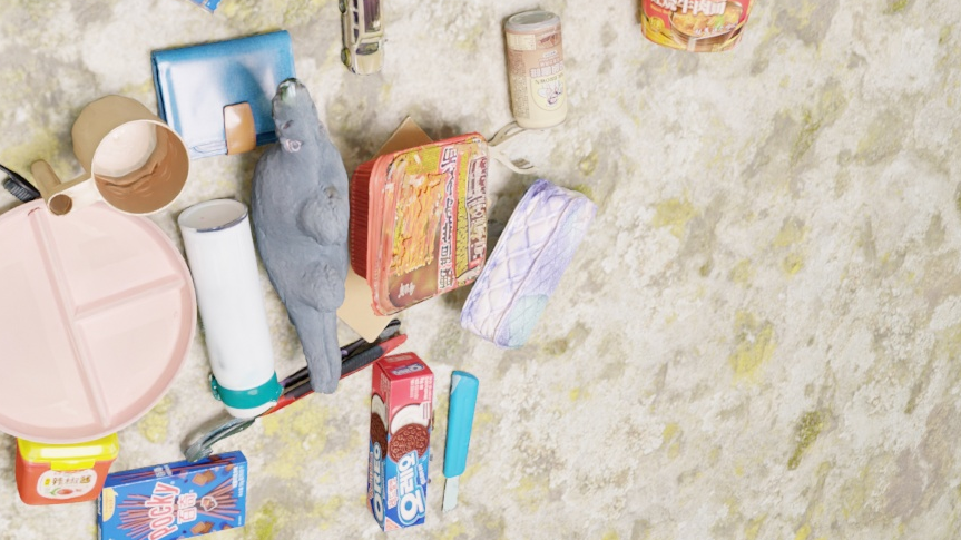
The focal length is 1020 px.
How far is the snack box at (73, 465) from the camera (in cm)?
98.3
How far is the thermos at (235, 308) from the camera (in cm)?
101.7
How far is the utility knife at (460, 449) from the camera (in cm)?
124.6
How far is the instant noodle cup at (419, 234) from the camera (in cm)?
102.5
